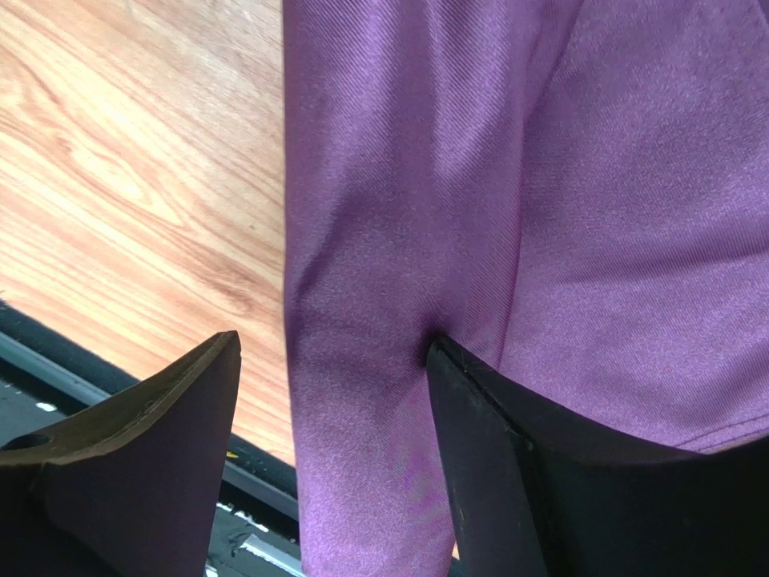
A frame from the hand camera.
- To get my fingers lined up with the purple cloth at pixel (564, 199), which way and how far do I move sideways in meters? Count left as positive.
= -0.063
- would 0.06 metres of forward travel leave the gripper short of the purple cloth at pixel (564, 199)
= no
